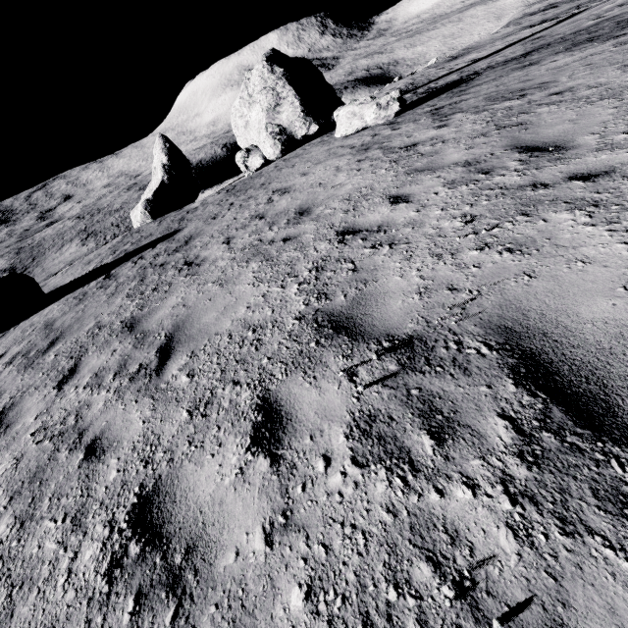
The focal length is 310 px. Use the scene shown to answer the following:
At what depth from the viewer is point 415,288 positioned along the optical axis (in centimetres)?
306

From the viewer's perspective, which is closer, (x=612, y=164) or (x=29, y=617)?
(x=29, y=617)

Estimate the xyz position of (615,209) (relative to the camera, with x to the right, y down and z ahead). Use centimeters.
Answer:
(265, -92, 276)

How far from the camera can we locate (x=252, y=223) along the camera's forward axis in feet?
25.3

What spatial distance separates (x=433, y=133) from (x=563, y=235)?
5.83 meters

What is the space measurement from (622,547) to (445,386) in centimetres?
103

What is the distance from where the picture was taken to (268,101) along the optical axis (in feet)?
64.4

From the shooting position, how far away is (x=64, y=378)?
480 cm

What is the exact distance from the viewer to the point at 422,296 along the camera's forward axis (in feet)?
9.62

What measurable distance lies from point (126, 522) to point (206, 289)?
3.63 meters

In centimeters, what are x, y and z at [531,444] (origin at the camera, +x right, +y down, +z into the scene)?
(115, 69, 166)

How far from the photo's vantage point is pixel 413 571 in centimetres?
145

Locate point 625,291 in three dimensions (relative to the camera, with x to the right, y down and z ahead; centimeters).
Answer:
(210, -15, 212)

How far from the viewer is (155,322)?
5.12 meters

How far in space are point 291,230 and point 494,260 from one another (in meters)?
3.92

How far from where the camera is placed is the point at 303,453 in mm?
2141

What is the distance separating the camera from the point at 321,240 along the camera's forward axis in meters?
4.98

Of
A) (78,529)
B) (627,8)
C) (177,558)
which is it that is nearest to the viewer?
(177,558)

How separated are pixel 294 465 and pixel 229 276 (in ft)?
12.9

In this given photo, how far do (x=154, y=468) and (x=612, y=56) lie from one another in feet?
34.8

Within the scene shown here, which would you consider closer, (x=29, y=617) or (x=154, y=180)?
(x=29, y=617)

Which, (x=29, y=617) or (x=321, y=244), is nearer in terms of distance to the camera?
(x=29, y=617)

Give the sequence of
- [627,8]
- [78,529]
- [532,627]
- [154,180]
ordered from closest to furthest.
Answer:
[532,627]
[78,529]
[627,8]
[154,180]
